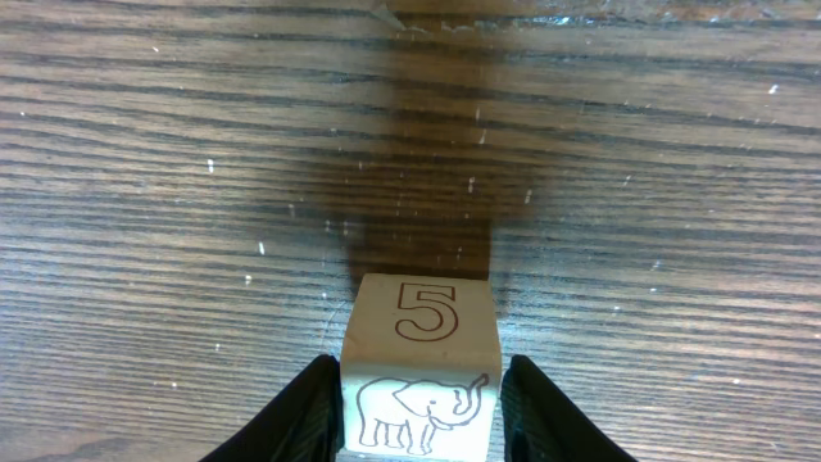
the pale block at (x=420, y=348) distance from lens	8.1 centimetres
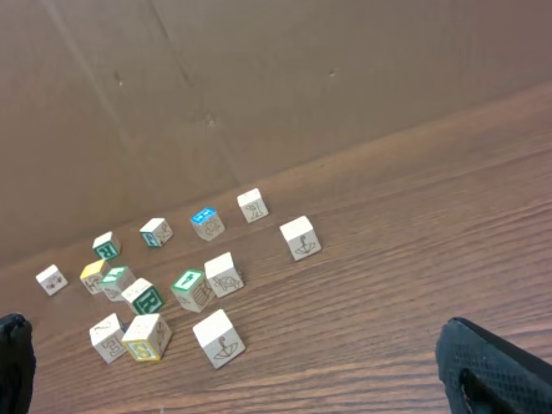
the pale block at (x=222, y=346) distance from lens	33.3 centimetres
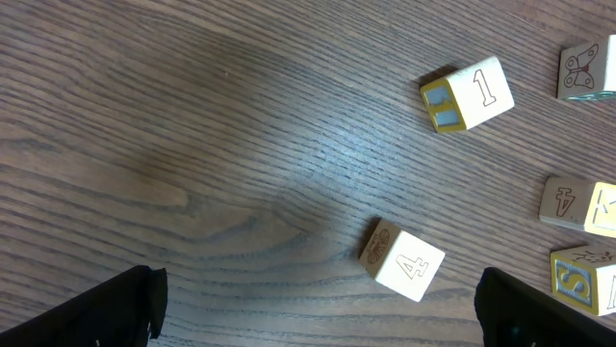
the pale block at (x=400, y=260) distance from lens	16.3 centimetres
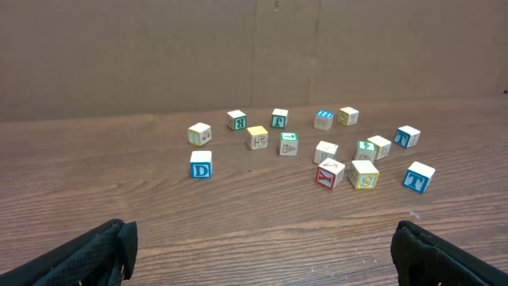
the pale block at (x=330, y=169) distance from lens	36.8 centimetres
